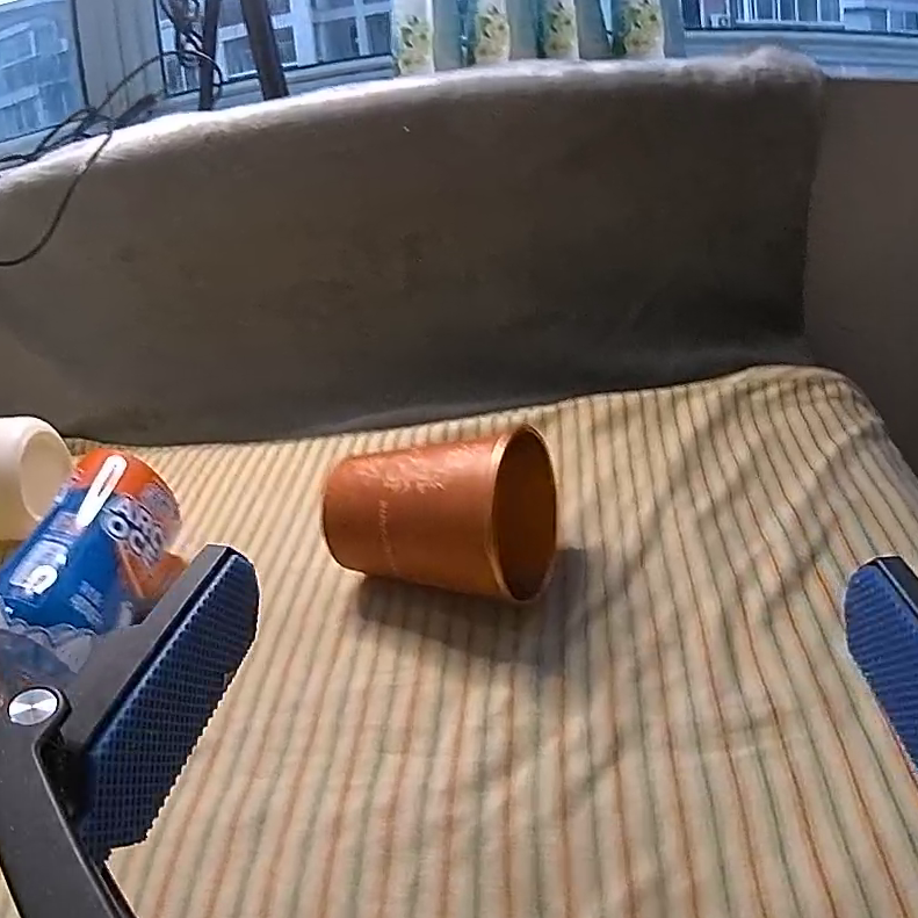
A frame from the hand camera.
The breadth of the cup @ 461,514 is about 0.057 meters.
End to end, the cup @ 461,514 spans about 0.099 meters.
Weighing the cup @ 461,514 against the bed cover for camera distance, the nearer is the bed cover.
In the real scene, the cup @ 461,514 and the bed cover @ 461,866 are separated by 0.125 meters, point to point.
